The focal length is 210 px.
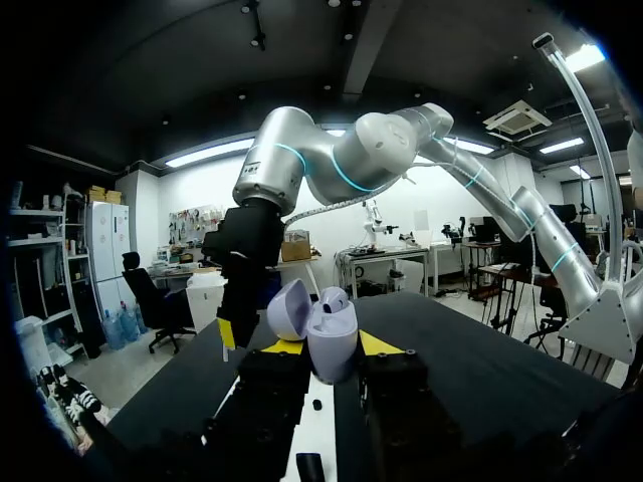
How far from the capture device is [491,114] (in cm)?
264.0

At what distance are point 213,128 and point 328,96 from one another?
1.82 m

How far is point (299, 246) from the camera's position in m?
2.48

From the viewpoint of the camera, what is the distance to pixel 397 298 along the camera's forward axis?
2.198ft

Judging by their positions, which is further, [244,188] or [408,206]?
[408,206]

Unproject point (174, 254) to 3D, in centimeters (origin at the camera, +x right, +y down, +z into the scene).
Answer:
(-269.5, 2.7, 277.9)

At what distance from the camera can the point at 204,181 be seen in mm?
2895

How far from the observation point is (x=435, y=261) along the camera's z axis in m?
2.84

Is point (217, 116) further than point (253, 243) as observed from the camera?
Yes

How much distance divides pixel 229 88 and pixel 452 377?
11.538ft

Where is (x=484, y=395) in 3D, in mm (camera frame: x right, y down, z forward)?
(199, 191, 182)

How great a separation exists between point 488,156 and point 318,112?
142.02 inches

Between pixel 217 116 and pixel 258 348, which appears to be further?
pixel 217 116

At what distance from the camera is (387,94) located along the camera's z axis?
259.6 centimetres

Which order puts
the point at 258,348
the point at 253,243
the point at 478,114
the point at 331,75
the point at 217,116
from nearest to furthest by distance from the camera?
the point at 253,243 → the point at 258,348 → the point at 331,75 → the point at 217,116 → the point at 478,114

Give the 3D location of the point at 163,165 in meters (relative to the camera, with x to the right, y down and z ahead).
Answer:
(-3.057, -1.551, 2.567)

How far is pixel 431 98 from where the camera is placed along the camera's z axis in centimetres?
257.6

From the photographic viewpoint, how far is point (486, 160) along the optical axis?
340.8 cm

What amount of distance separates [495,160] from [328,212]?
3958mm

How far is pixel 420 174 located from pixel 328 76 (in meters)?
2.18

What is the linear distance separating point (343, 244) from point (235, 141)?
2205 mm

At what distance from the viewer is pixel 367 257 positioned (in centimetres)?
228.6

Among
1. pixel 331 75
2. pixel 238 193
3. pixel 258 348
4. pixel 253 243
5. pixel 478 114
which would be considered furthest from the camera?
pixel 478 114
